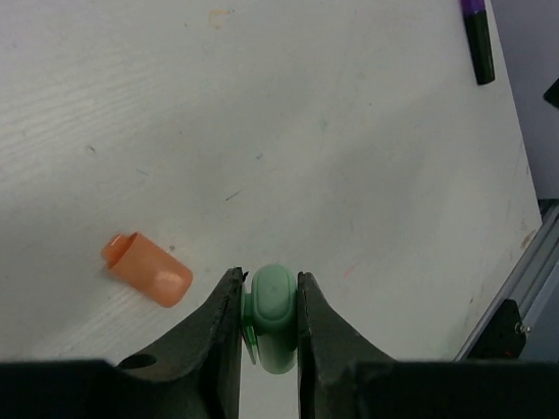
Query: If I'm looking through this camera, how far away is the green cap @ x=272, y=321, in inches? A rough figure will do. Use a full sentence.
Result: From the lens, the green cap @ x=272, y=321 is about 5 in away.
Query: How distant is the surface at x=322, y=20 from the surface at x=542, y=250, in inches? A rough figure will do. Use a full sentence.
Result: The segment joining the surface at x=542, y=250 and the surface at x=322, y=20 has a length of 18 in.
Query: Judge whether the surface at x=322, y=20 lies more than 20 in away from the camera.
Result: no
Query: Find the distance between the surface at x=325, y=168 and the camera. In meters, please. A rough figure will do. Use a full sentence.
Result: The surface at x=325, y=168 has a depth from the camera of 0.29 m.
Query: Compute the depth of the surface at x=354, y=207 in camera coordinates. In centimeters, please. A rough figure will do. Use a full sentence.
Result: The distance between the lens and the surface at x=354, y=207 is 31 cm.
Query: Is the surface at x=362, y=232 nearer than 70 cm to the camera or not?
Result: yes
